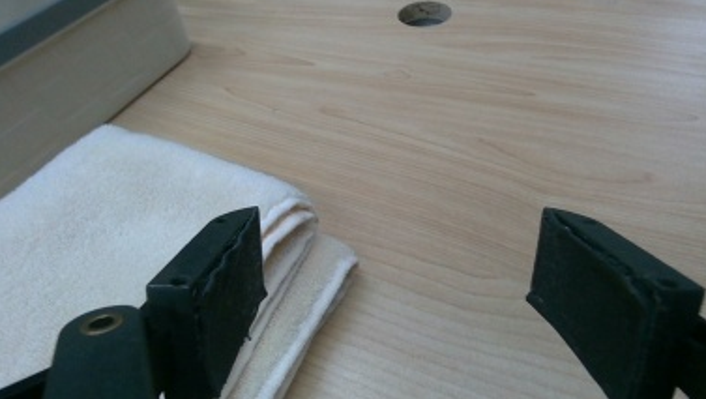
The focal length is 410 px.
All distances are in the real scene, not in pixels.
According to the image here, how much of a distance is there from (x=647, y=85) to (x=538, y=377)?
223mm

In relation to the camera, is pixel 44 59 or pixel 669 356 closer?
pixel 669 356

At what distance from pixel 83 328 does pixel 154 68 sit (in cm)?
33.4

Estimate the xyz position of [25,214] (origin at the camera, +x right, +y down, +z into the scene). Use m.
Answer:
(-0.148, 0.007, 0.186)

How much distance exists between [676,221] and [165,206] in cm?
25.2

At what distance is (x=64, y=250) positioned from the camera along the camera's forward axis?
0.578 ft

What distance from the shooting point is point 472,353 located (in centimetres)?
17.3

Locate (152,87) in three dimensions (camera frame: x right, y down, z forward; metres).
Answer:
(-0.170, -0.095, 0.349)

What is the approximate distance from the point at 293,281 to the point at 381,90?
17.7cm

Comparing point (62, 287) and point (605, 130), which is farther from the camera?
point (605, 130)

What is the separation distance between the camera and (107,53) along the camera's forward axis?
0.992 ft

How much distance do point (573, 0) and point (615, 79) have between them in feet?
0.393

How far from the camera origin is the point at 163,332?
0.066m

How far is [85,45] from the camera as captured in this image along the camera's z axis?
0.937 ft

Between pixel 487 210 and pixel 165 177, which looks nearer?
pixel 165 177

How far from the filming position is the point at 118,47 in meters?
0.309

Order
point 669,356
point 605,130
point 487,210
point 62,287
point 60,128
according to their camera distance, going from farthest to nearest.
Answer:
point 60,128
point 605,130
point 487,210
point 62,287
point 669,356

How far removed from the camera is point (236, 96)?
0.324 metres

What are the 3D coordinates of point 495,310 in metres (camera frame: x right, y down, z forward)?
(0.065, 0.051, 0.184)

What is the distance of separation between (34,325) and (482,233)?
0.199 m

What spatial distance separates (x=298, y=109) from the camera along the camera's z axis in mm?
302

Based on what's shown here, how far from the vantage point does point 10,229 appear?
18.2 cm

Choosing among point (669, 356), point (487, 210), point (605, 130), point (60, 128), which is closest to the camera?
point (669, 356)
